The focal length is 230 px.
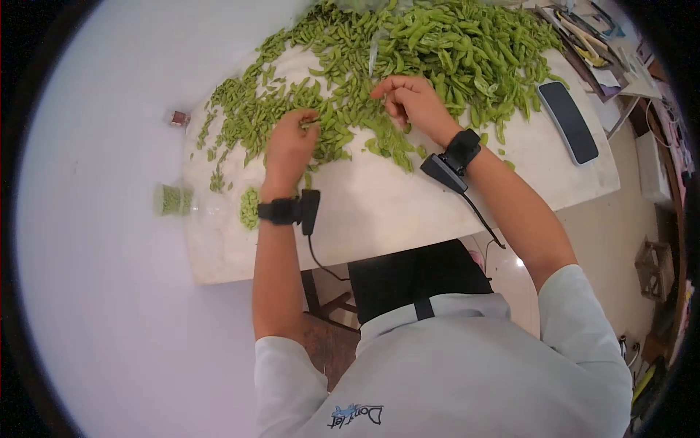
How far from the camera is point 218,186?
0.53 m

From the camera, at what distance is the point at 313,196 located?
1.102 feet

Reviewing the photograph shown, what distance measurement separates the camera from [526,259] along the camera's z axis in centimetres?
24.3

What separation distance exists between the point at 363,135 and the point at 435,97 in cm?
16.0

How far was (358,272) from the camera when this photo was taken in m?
0.49

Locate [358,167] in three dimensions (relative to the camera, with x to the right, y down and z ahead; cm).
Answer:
(-0.1, -10.6, 37.7)

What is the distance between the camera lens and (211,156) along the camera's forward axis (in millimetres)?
554

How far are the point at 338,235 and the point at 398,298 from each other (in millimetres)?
174

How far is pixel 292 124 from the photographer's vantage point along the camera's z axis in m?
0.30

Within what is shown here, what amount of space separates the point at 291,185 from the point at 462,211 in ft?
0.85

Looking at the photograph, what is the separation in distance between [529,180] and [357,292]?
0.41 metres

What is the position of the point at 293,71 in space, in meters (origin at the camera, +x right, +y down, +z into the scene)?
(-0.162, -0.389, 0.433)

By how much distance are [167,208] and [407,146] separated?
26.18 inches

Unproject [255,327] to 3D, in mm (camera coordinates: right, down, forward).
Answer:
(-155, 147, 287)

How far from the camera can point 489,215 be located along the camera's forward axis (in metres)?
0.29

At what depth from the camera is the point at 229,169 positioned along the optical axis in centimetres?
51.5

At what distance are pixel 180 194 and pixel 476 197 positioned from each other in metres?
0.75

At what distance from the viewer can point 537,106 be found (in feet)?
0.82
